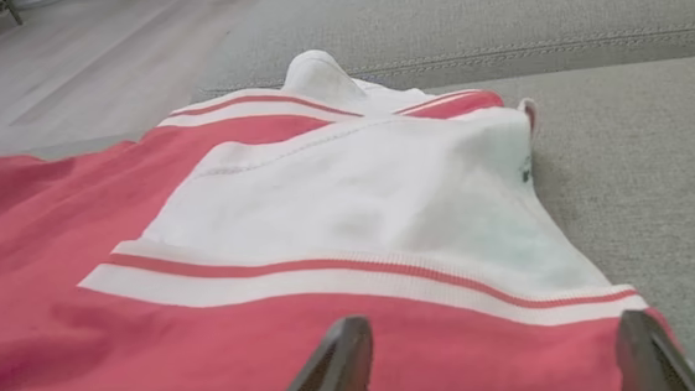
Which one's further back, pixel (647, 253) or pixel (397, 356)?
pixel (647, 253)

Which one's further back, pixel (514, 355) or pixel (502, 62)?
pixel (502, 62)

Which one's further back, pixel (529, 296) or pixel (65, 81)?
pixel (65, 81)

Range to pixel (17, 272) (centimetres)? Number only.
22.6

